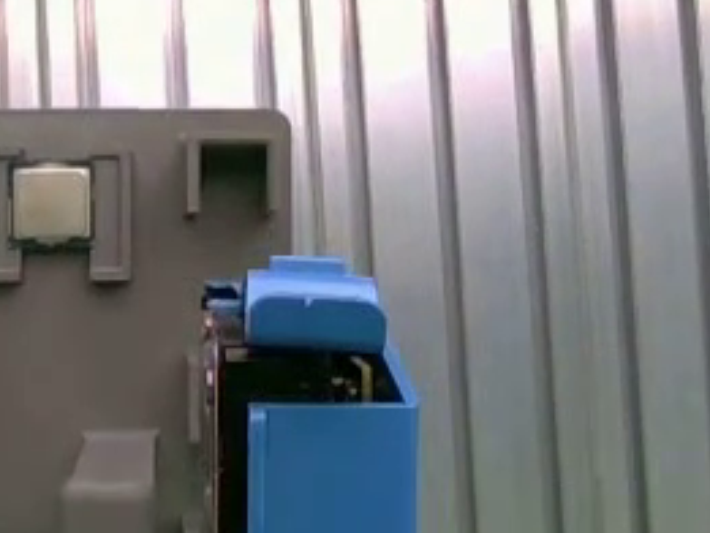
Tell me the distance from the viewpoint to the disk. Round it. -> 0.12m.
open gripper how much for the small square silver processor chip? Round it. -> 0.03m.
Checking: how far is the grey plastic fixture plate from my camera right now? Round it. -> 0.46m.
